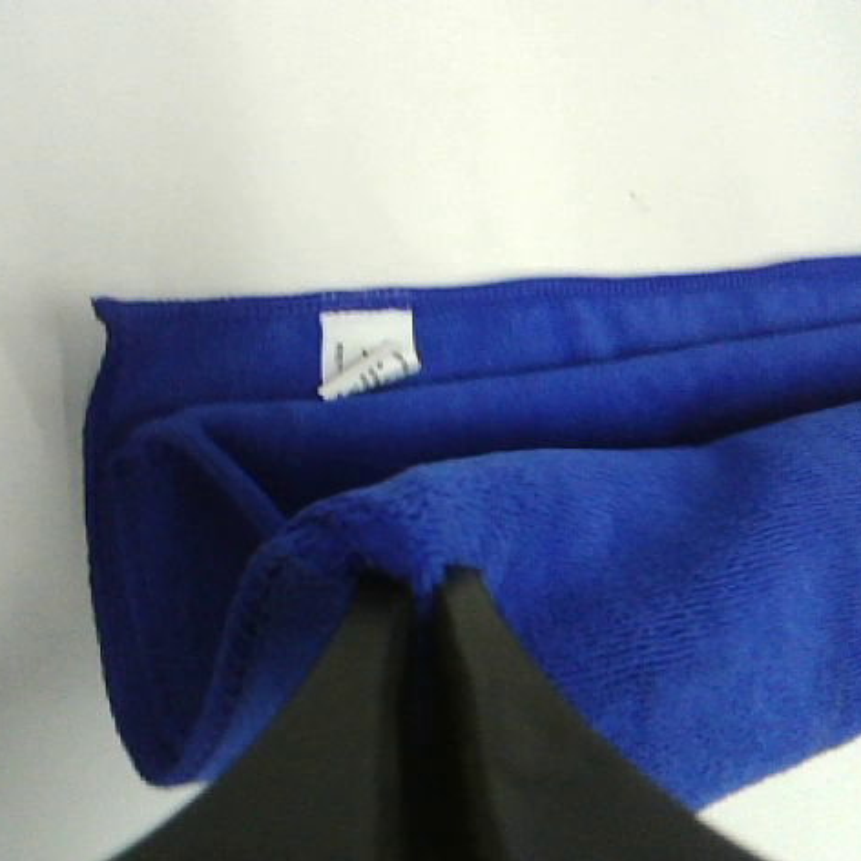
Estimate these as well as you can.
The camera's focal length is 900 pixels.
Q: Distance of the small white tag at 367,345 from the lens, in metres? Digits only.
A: 0.228
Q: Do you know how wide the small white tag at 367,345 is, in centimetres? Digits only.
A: 2.5
